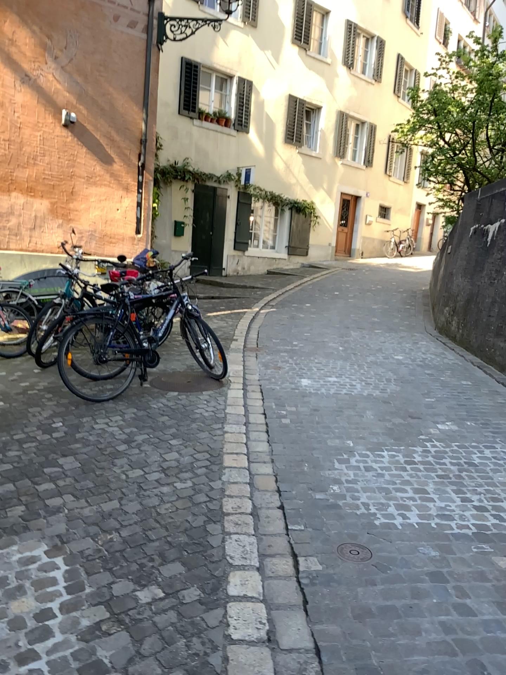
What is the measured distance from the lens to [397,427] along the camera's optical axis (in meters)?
4.33

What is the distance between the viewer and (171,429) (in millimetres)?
3973

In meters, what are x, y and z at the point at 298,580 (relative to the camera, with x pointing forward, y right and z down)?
(2.37, 0.18, 1.02)

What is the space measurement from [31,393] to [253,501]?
2.61 metres

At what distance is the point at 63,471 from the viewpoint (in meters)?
3.29

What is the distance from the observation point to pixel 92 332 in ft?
15.6

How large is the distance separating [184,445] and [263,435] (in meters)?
0.61

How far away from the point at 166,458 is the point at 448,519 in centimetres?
165

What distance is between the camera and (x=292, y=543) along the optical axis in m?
2.65

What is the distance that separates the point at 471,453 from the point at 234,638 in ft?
8.02

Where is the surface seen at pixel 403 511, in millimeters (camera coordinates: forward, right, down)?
(3014, 795, 938)

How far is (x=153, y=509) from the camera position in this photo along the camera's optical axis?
284 centimetres

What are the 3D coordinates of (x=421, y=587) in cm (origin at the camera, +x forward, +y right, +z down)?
(236, 70, 105)

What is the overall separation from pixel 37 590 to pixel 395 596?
1425 millimetres

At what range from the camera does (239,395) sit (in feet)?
15.9

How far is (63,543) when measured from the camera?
253 centimetres

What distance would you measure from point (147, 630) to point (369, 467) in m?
1.95

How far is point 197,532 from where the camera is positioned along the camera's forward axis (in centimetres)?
262
